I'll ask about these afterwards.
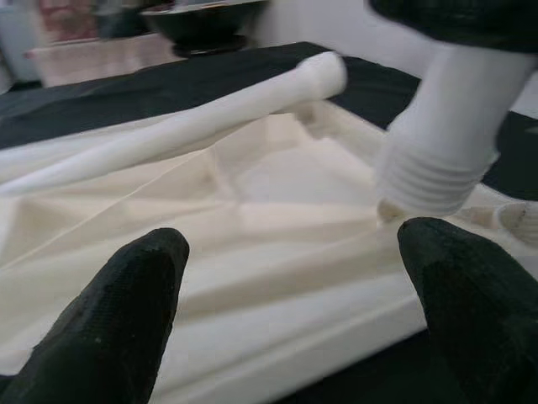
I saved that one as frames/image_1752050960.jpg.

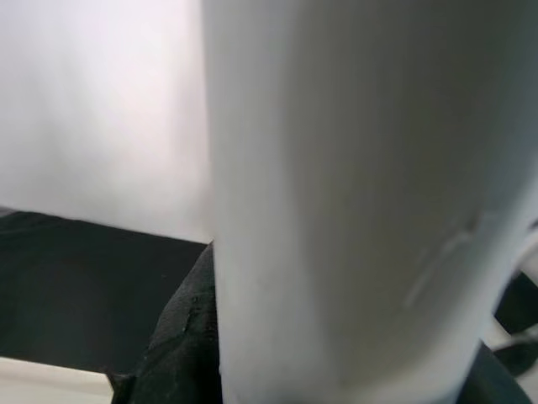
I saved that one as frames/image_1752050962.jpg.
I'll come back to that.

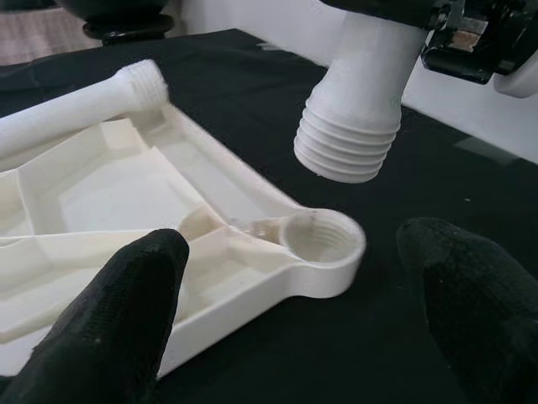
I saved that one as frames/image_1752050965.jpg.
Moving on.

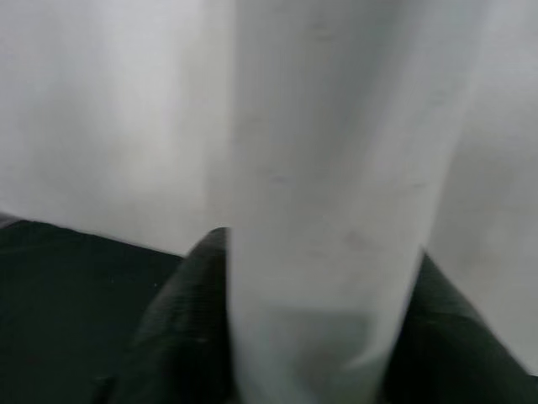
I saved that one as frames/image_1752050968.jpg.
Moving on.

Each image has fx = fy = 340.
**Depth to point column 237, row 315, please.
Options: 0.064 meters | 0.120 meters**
0.064 meters

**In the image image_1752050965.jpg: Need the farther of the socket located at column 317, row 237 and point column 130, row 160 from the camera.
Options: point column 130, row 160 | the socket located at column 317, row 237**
point column 130, row 160

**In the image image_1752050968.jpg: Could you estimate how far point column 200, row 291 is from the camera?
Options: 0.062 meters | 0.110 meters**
0.062 meters

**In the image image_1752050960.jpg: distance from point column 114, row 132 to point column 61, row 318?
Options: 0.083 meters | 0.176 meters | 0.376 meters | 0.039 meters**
0.376 meters

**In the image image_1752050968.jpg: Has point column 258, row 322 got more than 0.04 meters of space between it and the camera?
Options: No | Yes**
Yes

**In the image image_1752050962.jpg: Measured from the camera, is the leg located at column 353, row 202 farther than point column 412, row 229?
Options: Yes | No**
Yes

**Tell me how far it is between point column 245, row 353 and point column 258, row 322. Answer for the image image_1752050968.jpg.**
0.007 meters

